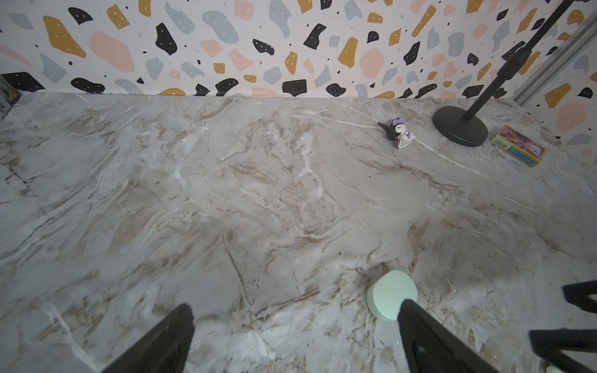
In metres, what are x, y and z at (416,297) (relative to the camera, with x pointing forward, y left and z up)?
(0.240, -0.141, -0.108)

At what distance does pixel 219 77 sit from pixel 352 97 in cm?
31.5

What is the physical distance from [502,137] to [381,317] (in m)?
0.48

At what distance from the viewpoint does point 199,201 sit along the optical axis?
29.6cm

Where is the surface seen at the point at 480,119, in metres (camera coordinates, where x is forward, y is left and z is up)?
(0.509, -0.454, 0.178)

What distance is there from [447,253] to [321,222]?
18.8cm

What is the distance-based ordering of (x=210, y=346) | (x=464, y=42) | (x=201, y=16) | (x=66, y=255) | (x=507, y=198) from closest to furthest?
(x=210, y=346) < (x=66, y=255) < (x=201, y=16) < (x=507, y=198) < (x=464, y=42)

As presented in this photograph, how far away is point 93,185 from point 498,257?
1.941ft

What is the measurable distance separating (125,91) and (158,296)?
15.73 inches

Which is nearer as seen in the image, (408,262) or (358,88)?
(408,262)

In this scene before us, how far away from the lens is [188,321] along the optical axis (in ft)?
0.29

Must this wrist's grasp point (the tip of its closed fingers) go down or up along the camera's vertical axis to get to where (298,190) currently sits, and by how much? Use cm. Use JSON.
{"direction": "up", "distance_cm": 5.9}

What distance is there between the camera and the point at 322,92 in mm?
498

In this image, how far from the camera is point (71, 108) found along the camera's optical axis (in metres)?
0.36

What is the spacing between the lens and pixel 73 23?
0.33 metres

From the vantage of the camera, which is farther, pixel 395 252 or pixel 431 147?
pixel 431 147

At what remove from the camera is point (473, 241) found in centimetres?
31.9

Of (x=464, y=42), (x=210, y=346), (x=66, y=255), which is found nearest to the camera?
(x=210, y=346)

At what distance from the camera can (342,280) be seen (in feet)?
0.86

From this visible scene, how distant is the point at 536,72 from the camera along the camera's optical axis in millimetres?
559

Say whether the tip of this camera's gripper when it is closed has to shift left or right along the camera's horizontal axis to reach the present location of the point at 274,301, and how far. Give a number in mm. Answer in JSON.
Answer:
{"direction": "left", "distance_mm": 22}

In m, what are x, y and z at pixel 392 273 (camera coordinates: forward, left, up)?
(0.250, -0.117, -0.087)

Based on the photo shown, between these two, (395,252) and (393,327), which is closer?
(393,327)

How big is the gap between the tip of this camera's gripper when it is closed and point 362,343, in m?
0.19

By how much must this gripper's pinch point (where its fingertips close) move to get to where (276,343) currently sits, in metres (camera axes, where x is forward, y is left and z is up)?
(0.126, 0.018, -0.093)

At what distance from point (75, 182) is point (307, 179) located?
328mm

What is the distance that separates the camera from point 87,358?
195mm
